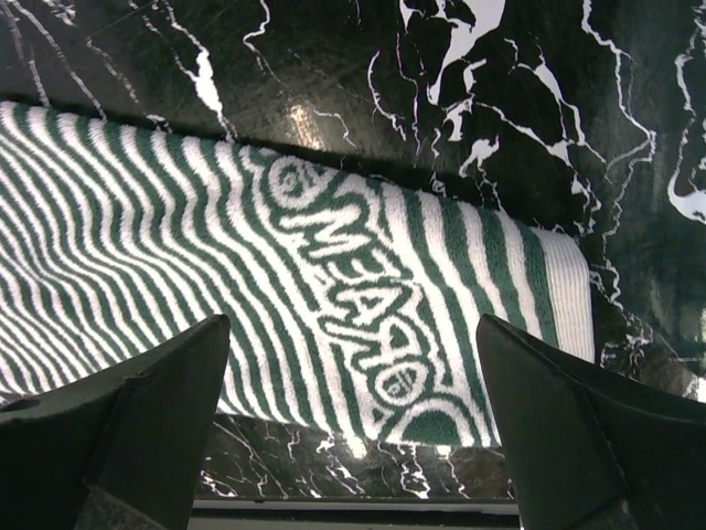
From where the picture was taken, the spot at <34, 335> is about 350 millimeters away.
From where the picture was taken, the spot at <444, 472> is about 345 millimeters away.
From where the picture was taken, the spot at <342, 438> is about 350 millimeters away.
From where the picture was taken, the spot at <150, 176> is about 243 millimeters away.
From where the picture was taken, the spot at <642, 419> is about 64 millimeters away.
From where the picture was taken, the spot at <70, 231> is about 281 millimeters away.
